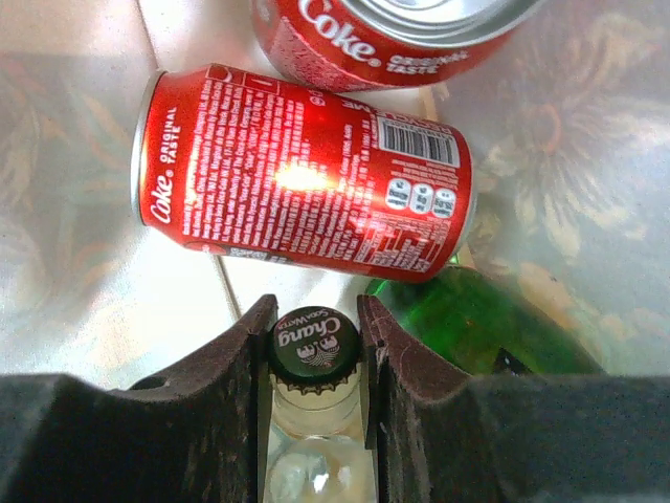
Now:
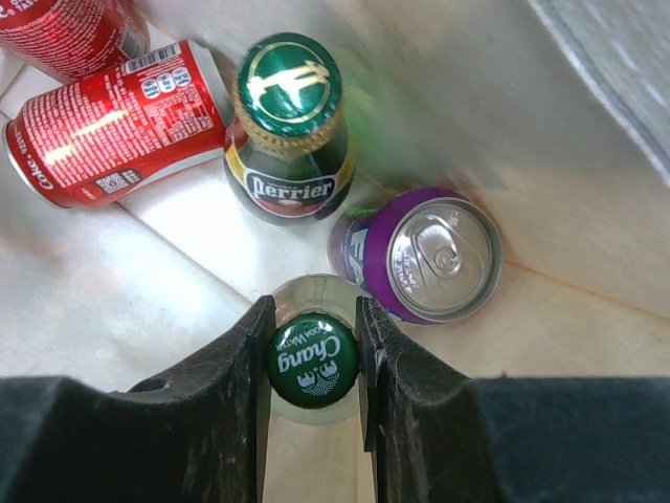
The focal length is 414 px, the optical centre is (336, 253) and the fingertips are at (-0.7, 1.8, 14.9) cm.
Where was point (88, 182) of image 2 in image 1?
[221, 244]
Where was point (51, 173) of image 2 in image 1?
[185, 213]
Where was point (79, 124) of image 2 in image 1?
[275, 179]
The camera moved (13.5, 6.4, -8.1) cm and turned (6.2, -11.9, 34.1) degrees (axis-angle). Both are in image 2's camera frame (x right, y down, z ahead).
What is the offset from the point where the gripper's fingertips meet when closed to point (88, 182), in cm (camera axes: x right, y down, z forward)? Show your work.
In image 1: (221, 244)
Lens distortion: small
With the camera's turn undone = (221, 244) rotated by (-6.2, 11.9, -34.1) degrees = (331, 326)
Shift in x = 331 - 88 = 243 px
Pixels from centre = 331 - 336 = -5 px
Depth = (focal length * move right - pixels from centre * move ahead) / shift = (414 * 13.5 - (-5) * (-8.1)) / 243 = (5589 - 40.5) / 243 = 5548.5 / 243 = 22.8 cm
Right of the camera ≈ -13.9 cm
Down from the camera ≈ -3.9 cm
Offset = (right, down, depth) - fingertips = (-13.9, -3.9, 22.8) - (-0.7, 1.8, 14.9) = (-13.2, -5.7, 7.9) cm
Is that point where the fingertips would close? no
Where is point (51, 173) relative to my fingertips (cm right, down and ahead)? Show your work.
In image 1: (185, 213)
Lens distortion: small
With the camera's turn undone = (185, 213) rotated by (-6.2, 11.9, -34.1) degrees = (288, 319)
Shift in x = 288 - 51 = 237 px
Pixels from centre = 288 - 336 = -48 px
Depth = (focal length * move right - pixels from centre * move ahead) / shift = (414 * 13.5 - (-48) * (-8.1)) / 237 = (5589 - 388.8) / 237 = 5200.2 / 237 = 21.9 cm
Right of the camera ≈ -15.3 cm
Down from the camera ≈ -4.3 cm
Offset = (right, down, depth) - fingertips = (-15.3, -4.3, 21.9) - (-0.7, 1.8, 14.9) = (-14.6, -6.1, 7.0) cm
Is that point where the fingertips would close? no
